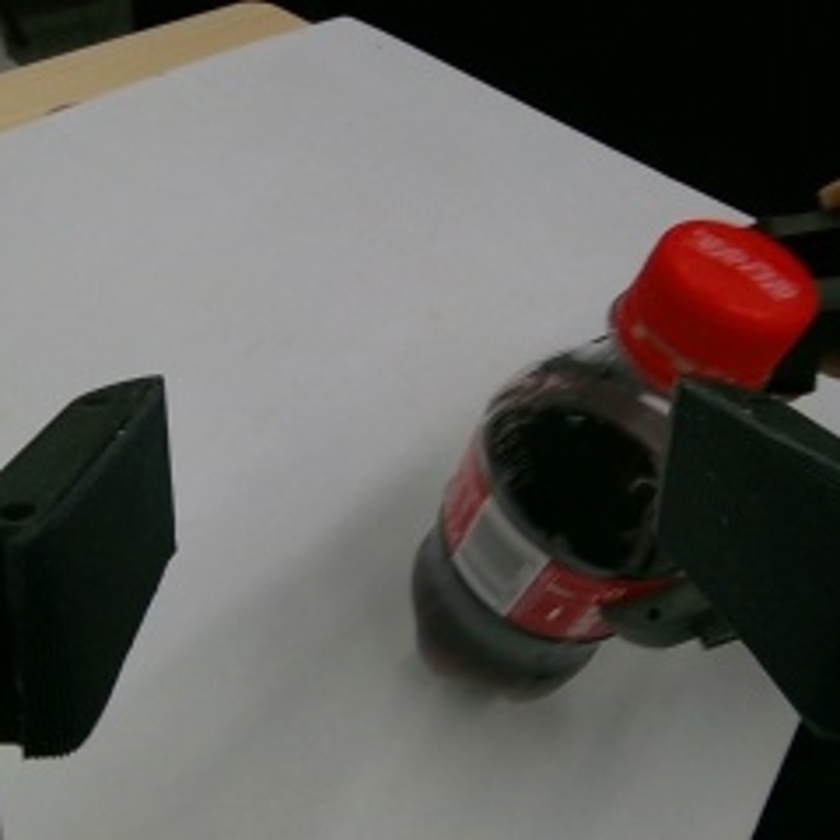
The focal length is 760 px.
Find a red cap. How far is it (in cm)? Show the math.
Position in the image: (715, 309)
Endpoints: (661, 385), (766, 237)
Apparent span = √((766 − 661)² + (385 − 237)²) = 181 px
True span ≈ 3.5 cm
Depth = focal length × true span ÷ apparent span = 760 × 3.5 ÷ 181 = 14.7 cm
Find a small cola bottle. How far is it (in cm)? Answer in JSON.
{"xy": [540, 551], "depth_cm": 17.0}
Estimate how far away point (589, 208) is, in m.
0.478
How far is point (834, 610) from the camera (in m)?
0.076
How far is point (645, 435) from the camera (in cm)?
15.6
